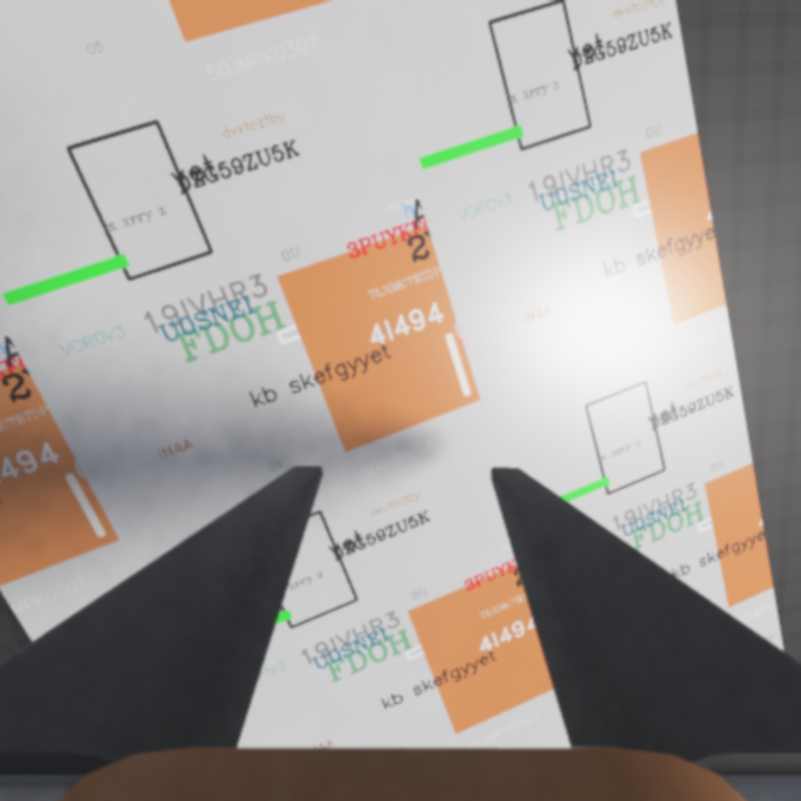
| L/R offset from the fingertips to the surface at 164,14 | left: 0.05 m |
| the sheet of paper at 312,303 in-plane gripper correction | left: 0.02 m, then up: 0.04 m |
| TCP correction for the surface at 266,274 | left: 0.03 m, then up: 0.05 m |
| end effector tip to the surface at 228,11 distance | 0.11 m |
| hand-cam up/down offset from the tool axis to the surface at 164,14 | up: 0.10 m |
